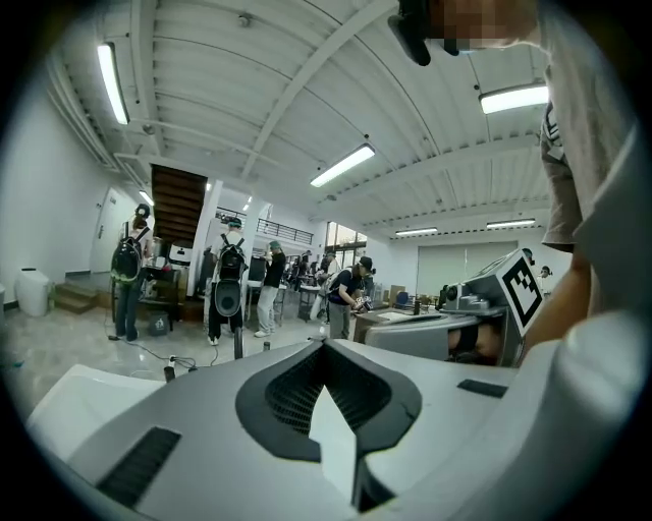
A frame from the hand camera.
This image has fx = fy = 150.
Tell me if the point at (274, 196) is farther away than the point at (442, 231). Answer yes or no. No.
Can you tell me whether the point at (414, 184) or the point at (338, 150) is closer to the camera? point at (338, 150)
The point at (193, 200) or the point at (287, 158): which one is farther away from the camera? point at (193, 200)
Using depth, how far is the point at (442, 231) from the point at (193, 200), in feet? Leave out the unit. 23.0
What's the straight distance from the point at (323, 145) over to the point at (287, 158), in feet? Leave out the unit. 2.2
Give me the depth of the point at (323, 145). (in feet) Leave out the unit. 6.1
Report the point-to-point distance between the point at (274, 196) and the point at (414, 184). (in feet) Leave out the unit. 8.9
